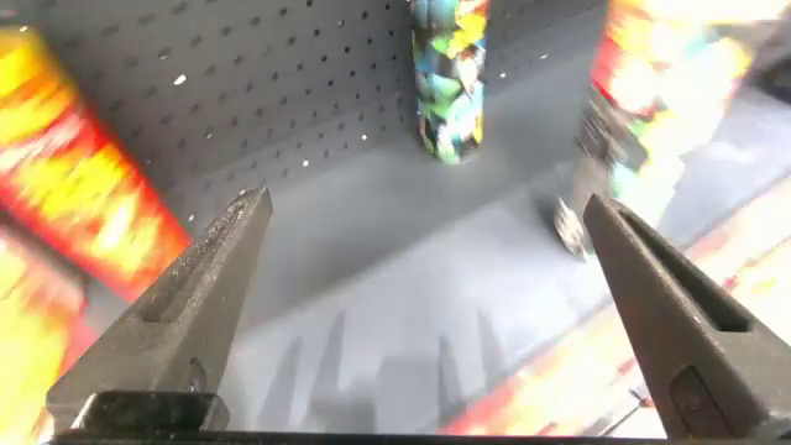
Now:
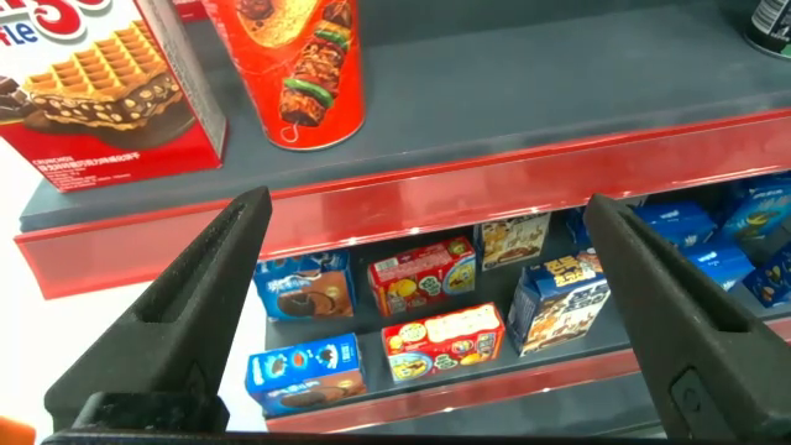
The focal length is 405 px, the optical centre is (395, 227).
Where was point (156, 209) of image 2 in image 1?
out of view
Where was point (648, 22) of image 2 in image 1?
[467, 246]
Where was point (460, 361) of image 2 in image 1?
out of view
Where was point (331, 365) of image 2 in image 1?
out of view
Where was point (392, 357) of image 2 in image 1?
out of view
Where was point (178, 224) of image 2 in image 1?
out of view
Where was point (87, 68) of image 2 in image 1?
out of view
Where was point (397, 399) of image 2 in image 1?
out of view
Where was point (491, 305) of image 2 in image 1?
out of view
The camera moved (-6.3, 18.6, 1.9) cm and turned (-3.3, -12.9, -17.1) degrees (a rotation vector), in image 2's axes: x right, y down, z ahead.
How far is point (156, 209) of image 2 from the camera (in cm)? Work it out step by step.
In image 1: out of view, so can't triangulate
Depth by eye ≈ 21.7 cm
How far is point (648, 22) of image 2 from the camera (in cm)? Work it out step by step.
In image 1: (467, 246)
Lens distortion: small
Without the rotation = (467, 246) rotated by (3.3, 12.9, 17.1) degrees = (559, 259)
Shift in y = 259 - 22 = 237 px
Pixels from centre = 259 - 227 = 32 px
Depth = (focal length · move down - pixels from centre · move ahead) / shift = (405 · 18.6 - 32 · 1.9) / 237 = (7533 - 60.8) / 237 = 7472.2 / 237 = 31.5 cm
